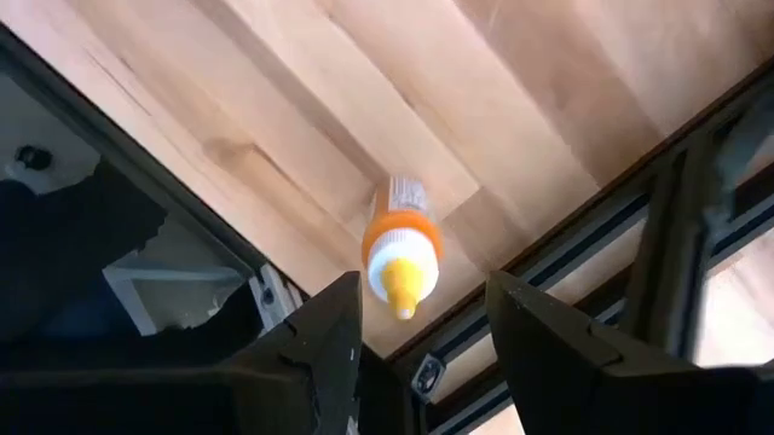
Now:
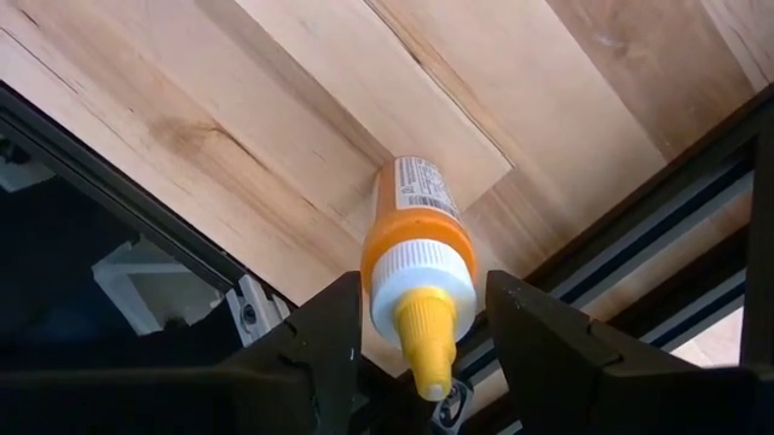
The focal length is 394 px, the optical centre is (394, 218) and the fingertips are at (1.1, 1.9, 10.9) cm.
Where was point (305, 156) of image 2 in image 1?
[319, 172]
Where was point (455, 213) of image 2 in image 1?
[433, 220]
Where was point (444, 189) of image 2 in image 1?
[426, 201]
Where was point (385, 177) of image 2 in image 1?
[381, 189]
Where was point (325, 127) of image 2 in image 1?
[337, 151]
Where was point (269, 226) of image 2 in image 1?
[288, 226]
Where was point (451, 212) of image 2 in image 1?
[430, 218]
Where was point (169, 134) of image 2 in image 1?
[217, 151]
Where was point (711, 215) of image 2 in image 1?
[627, 231]
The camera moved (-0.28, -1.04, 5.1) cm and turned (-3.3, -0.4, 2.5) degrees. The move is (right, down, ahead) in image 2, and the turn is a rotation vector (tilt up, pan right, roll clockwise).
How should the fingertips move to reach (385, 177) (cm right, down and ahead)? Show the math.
Match in image 1: (381, 189)
Lens distortion: small
With the camera's turn undone = (381, 189) rotated by (3.3, 0.4, -2.5) degrees = (382, 167)
Parallax in y = 167 - 177 = -10 px
Pixels from centre = 167 - 218 = -51 px
Depth = (focal length * move down - pixels from centre * move ahead) / parallax = (394 * (-1.04) - (-51) * 5.1) / (-10) = (-409.76 - (-260.1)) / (-10) = -149.66 / (-10) = 15.0 cm
Right of the camera = (x - centre x) * depth / focal length = (385 - 394) * 15.0 / 394 = -0.3 cm
Down from the camera = (y - centre y) * depth / focal length = (177 - 218) * 15.0 / 394 = -1.6 cm
From the fingertips = (right, down, depth) - fingertips = (-0.3, -1.6, 15.0) - (1.1, 1.9, 10.9) = (-1.4, -3.5, 4.1) cm
Between the fingers? no
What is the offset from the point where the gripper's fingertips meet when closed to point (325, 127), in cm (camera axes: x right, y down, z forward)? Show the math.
Match in image 1: (337, 151)
Lens distortion: small, but the shift is too small to rely on once the turn is undone
Depth ≈ 17.2 cm
Right of the camera = (x - centre x) * depth / focal length = (325 - 394) * 17.2 / 394 = -3.0 cm
Down from the camera = (y - centre y) * depth / focal length = (127 - 218) * 17.2 / 394 = -4.0 cm
From the fingertips = (right, down, depth) - fingertips = (-3.0, -4.0, 17.2) - (1.1, 1.9, 10.9) = (-4.1, -5.9, 6.3) cm
Between the fingers? no
